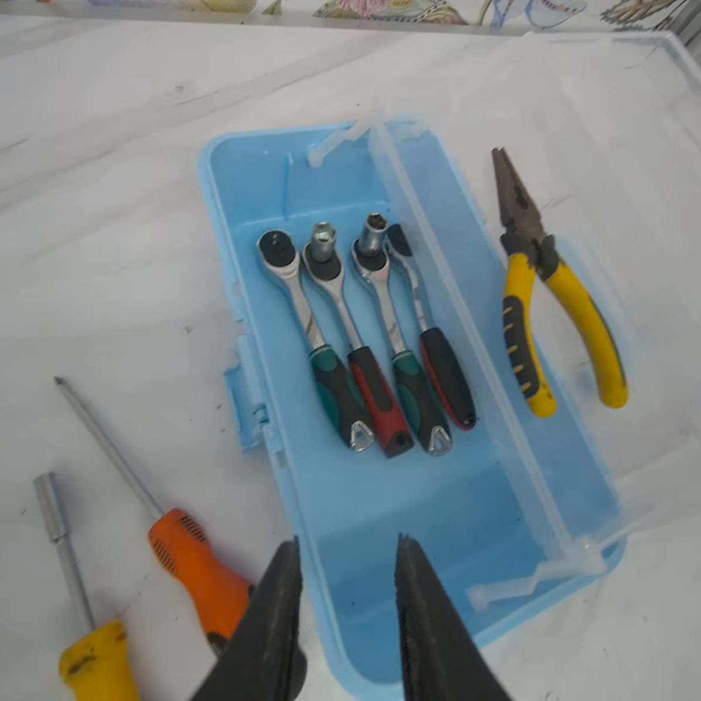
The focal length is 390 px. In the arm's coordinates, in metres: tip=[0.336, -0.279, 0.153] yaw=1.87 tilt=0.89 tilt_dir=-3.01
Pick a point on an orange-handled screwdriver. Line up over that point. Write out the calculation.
Orange-handled screwdriver: at (190, 558)
Spot straight below the gripper: (310, 549)
Gap right in the image ~ -0.053 m
Gap up in the image ~ -0.005 m
Image right, in the arm's axes = (cos(yaw), sin(yaw)) = (cos(1.87), sin(1.87)) = (-0.295, 0.956)
Image up, in the arm's axes = (-sin(yaw), cos(yaw)) = (-0.956, -0.295)
Move = gap right * image right + gap up * image up = -0.053 * (-0.295, 0.956) + (-0.005) * (-0.956, -0.295) = (0.020, -0.049) m
New position = tip + move = (0.336, -0.279) + (0.020, -0.049) = (0.356, -0.328) m
Length of the move = sqrt(0.020**2 + (-0.049)**2) = 0.053 m
Lined up before the move (within 0.02 m)? 0.053 >= 0.02, so no
